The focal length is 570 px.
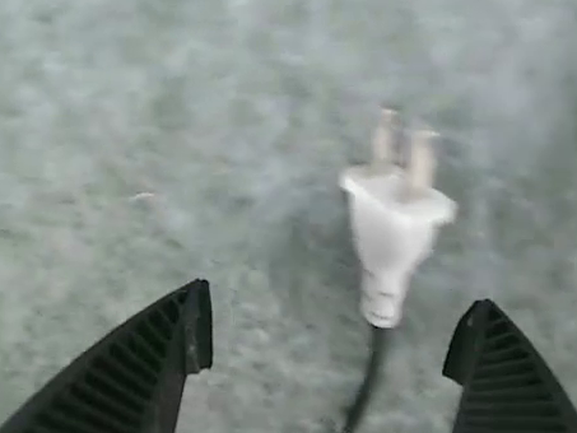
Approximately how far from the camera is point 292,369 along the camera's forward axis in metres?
0.165

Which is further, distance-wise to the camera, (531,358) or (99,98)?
(99,98)

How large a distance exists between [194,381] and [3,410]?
5.8cm

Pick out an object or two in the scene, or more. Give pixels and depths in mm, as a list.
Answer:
- plug (391, 228): 146 mm

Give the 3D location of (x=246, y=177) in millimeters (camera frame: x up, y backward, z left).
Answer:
(9, -139, 10)

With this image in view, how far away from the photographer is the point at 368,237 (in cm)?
14.7

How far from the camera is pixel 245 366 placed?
0.536ft

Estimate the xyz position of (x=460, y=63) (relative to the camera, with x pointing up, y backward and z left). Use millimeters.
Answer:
(34, -129, -38)

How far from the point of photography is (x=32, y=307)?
0.498 feet

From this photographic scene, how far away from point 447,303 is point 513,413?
0.065 meters

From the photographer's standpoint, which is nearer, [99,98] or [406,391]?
[99,98]

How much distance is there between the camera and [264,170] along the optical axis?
0.138 metres

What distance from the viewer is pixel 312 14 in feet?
0.406

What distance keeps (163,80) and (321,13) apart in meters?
0.038

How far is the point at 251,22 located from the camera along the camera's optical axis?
0.407 feet

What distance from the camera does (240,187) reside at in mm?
140

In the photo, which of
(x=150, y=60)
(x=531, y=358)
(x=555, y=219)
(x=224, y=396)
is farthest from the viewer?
(x=224, y=396)
